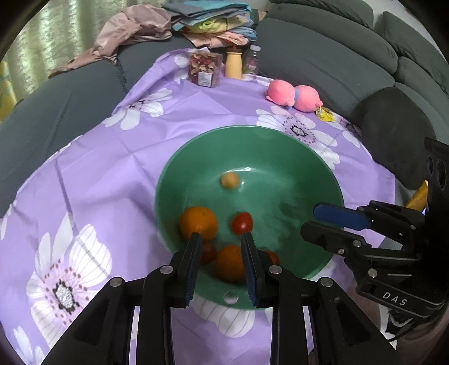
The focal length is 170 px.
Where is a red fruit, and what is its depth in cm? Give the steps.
Location: (242, 223)
Opposite edges: (230, 226), (252, 220)
Apparent size = sqrt((252 - 230)^2 + (226 - 220)^2) = 23 px
Physical size ≈ 2.8 cm
Depth = focal length * physical size / apparent size = 170 * 2.8 / 23 = 20.7 cm
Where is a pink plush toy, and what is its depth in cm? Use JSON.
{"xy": [303, 98], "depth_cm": 41.9}
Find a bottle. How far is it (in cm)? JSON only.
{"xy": [251, 61], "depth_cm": 51.9}
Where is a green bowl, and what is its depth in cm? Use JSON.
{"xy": [284, 178], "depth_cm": 25.3}
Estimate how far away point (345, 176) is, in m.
0.306
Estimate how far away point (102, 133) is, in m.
0.330
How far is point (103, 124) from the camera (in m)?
0.355
